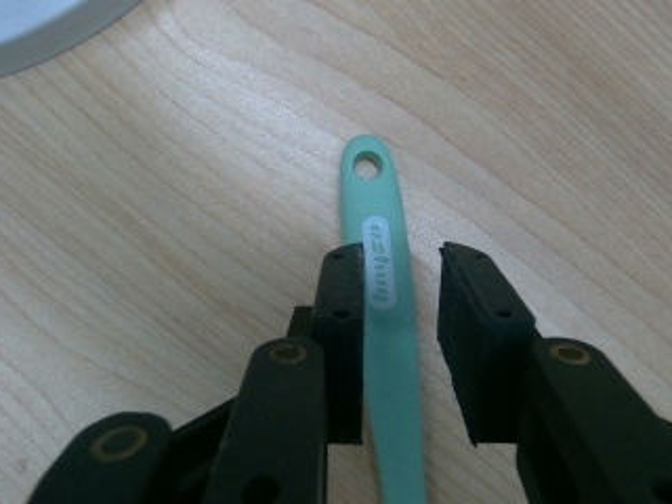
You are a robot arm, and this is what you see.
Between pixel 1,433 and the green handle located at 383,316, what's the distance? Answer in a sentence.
Between pixel 1,433 and the green handle located at 383,316, the distance is 10.5 centimetres.
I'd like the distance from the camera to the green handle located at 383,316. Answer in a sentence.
The distance from the camera to the green handle located at 383,316 is 11.3 centimetres.
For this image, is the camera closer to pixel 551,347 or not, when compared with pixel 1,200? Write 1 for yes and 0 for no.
1
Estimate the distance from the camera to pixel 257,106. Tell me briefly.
Pixel 257,106 lies at roughly 12.7 centimetres from the camera.
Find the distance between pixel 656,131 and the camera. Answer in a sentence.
The estimated depth of pixel 656,131 from the camera is 12.7 centimetres.
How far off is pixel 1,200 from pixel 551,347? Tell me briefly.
The distance of pixel 551,347 from pixel 1,200 is about 13.8 centimetres.
